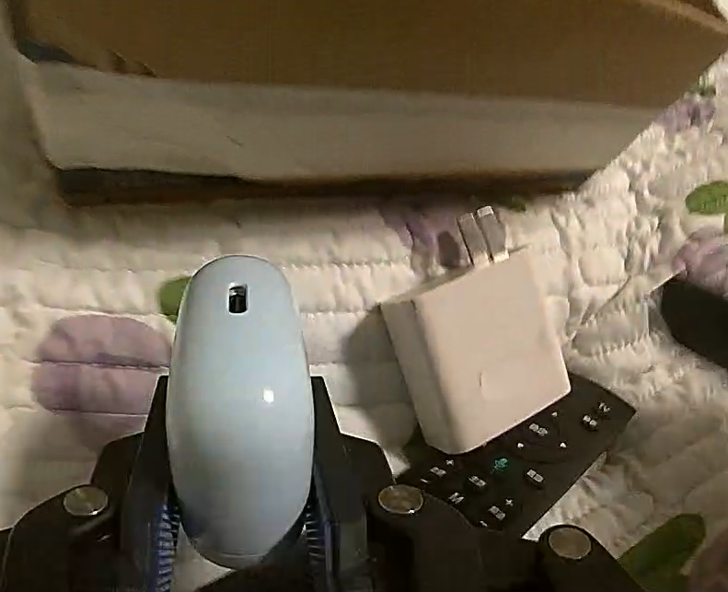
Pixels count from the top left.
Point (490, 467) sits 16.3 cm from the camera.
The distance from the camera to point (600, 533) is 15.9 cm.
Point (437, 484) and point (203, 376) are 10.4 cm apart.
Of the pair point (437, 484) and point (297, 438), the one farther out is point (437, 484).
